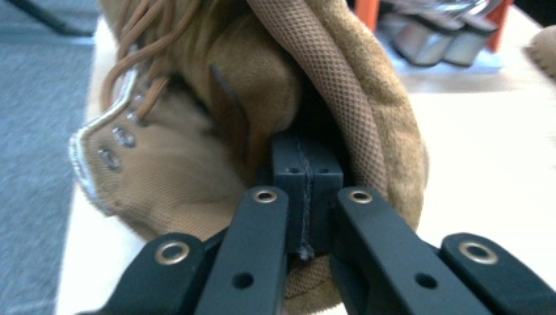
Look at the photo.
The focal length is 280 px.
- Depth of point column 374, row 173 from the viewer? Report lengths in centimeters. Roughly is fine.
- 9 centimeters.
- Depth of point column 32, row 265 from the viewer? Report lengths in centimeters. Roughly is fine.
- 65 centimeters.
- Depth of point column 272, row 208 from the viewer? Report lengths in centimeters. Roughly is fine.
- 7 centimeters.
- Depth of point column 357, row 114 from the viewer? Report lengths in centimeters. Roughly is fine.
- 8 centimeters.
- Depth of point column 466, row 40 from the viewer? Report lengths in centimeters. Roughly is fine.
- 34 centimeters.
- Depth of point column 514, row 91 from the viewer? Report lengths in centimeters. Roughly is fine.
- 40 centimeters.
